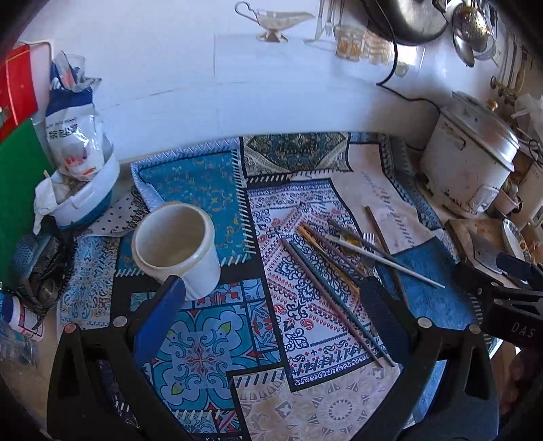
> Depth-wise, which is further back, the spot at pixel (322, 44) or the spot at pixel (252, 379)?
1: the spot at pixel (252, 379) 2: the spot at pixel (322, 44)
2
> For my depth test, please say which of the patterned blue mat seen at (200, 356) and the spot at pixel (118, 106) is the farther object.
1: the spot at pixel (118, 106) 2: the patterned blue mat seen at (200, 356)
1
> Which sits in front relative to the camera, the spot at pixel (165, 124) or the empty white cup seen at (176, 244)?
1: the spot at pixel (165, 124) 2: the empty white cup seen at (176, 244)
2
